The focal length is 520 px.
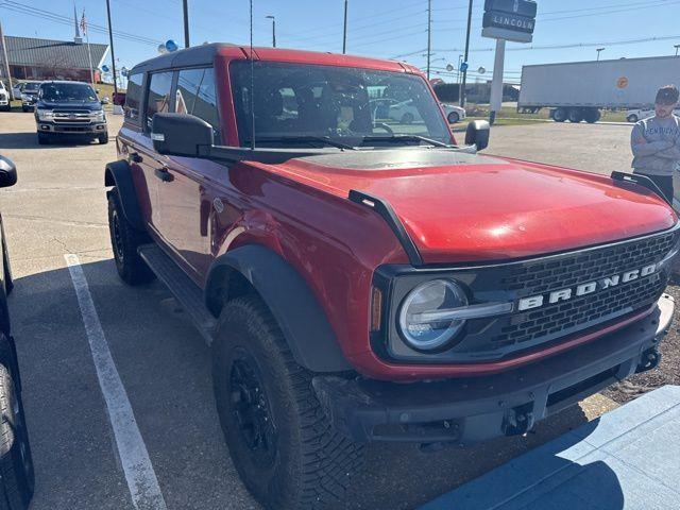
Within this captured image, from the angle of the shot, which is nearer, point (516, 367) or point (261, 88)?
point (516, 367)

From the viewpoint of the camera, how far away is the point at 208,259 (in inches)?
118

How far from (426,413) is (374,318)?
0.36 meters

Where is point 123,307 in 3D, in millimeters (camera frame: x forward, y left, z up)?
(4609, 1900, -462)

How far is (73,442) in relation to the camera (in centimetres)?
281

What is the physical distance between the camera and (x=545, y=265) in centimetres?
185

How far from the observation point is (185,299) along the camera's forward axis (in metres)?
3.29

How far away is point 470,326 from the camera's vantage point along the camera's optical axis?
1.85 meters

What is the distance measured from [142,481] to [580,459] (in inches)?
86.1

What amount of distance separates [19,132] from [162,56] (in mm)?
18830

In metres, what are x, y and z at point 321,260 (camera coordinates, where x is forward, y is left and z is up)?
(1.94, 0.07, -0.02)

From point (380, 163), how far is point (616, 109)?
141 feet

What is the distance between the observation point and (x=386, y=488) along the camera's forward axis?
2566mm

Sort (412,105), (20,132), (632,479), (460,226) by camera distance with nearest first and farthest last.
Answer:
(460,226) → (632,479) → (412,105) → (20,132)

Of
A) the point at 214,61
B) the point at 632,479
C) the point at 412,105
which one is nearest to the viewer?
the point at 632,479

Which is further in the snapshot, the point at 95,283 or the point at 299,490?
the point at 95,283

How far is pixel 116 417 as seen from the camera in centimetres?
304

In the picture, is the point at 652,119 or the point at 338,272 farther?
the point at 652,119

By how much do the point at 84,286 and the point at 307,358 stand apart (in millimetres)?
3977

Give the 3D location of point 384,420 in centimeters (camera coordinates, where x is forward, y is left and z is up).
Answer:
(173, -15, -55)

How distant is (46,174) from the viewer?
11289 mm

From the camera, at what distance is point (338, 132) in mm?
3084

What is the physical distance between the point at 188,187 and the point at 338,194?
1.54 meters
